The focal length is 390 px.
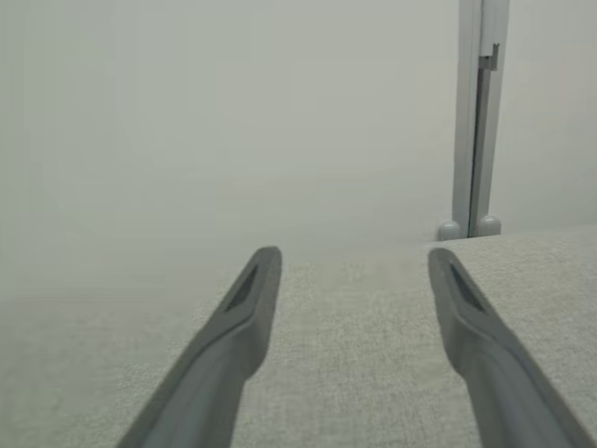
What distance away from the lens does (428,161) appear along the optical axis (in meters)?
0.57

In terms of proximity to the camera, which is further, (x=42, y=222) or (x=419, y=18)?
(x=42, y=222)

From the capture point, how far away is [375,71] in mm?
519

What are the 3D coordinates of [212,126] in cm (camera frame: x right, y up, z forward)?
(-11.4, 13.6, 56.7)

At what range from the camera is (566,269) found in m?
0.24

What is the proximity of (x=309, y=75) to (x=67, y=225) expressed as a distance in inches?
17.03

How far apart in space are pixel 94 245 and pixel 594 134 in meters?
0.80

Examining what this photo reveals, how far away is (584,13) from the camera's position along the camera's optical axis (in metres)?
0.47

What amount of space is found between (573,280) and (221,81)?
1.561 feet

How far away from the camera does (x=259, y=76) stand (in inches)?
20.98

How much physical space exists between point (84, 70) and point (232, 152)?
8.12 inches

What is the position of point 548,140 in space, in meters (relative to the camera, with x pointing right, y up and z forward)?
(0.387, 0.132, 0.545)

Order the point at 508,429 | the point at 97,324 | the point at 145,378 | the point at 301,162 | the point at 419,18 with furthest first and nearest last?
the point at 301,162 > the point at 419,18 > the point at 97,324 > the point at 145,378 > the point at 508,429

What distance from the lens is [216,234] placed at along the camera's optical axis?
2.101 feet

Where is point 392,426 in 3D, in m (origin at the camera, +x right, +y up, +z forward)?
(0.043, -0.092, 0.170)

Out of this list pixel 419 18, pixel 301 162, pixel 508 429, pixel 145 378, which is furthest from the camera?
pixel 301 162

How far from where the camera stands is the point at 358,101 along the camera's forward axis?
53.7 cm

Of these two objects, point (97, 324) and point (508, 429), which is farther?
point (97, 324)

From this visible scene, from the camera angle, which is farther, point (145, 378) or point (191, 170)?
point (191, 170)

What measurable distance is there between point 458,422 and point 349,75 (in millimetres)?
464

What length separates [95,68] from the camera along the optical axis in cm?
54.6

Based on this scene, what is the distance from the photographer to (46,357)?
0.924 feet

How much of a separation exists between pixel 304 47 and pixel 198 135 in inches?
7.47
